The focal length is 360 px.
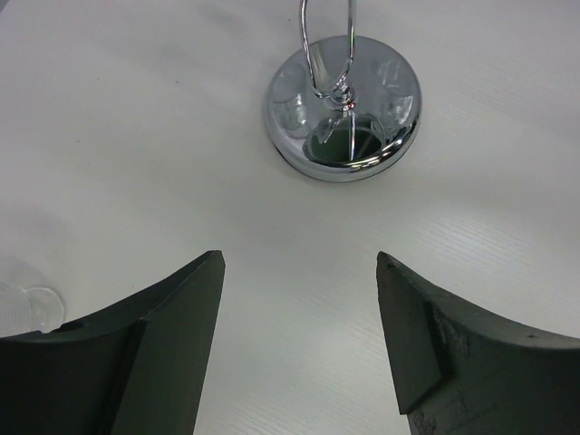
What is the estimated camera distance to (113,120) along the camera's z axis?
0.357 metres

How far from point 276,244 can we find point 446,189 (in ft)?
0.553

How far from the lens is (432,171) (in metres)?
0.338

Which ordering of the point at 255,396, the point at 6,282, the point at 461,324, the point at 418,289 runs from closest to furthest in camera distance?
the point at 461,324 → the point at 418,289 → the point at 255,396 → the point at 6,282

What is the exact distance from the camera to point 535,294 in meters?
0.316

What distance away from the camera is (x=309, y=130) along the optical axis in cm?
33.5

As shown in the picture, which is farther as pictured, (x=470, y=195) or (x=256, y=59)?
(x=256, y=59)

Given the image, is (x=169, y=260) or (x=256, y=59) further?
(x=256, y=59)

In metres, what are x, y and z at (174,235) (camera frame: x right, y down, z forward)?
(-0.114, 0.016, 0.335)

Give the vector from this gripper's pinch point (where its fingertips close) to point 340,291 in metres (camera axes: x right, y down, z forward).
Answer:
(0.041, 0.048, 0.173)

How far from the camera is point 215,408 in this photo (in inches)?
12.15

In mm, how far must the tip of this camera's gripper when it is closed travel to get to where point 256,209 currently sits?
193

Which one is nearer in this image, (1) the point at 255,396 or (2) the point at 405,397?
(2) the point at 405,397

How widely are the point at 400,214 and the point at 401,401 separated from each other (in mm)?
237

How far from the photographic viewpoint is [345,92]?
0.345m

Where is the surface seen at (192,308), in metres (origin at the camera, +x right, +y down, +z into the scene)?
(-0.032, 0.028, 0.110)

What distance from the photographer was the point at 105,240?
0.337 meters

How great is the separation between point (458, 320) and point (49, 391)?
7.9 centimetres

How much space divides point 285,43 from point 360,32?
0.079 metres

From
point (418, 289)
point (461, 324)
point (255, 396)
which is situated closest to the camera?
point (461, 324)

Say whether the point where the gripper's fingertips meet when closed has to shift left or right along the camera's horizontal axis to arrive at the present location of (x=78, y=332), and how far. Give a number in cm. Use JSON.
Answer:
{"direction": "left", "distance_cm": 4.4}

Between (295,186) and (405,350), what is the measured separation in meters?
0.245

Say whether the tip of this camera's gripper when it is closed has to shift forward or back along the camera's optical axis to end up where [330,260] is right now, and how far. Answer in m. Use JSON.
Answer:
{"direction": "forward", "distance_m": 0.178}

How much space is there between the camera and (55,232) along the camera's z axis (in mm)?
340

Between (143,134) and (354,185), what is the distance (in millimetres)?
216

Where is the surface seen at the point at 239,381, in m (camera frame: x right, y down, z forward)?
(-0.049, 0.145, 0.312)

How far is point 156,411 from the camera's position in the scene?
0.277ft
